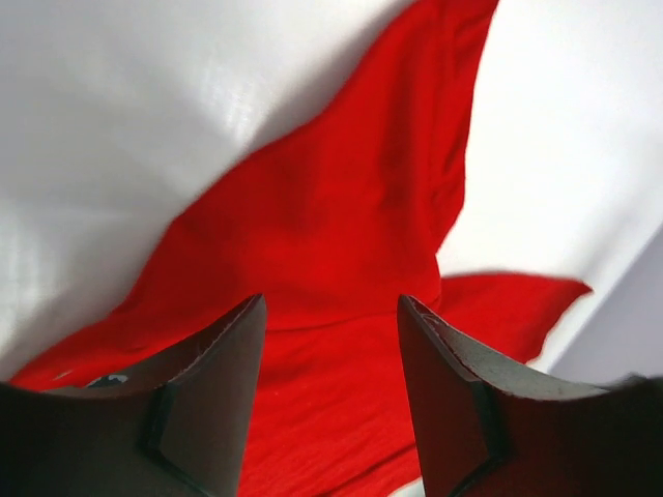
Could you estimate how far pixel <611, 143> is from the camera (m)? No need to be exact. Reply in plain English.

The z-distance from the camera to pixel <611, 143> is 0.33 m.

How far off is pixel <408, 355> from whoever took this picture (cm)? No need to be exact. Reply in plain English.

The range from the camera to pixel <408, 355> is 13 cm.

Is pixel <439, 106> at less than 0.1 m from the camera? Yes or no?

no

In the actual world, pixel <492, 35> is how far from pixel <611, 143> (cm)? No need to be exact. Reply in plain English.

The Euclidean distance from pixel <492, 35> to pixel <611, 143> measures 22 cm.

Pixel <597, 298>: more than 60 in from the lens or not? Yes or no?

no

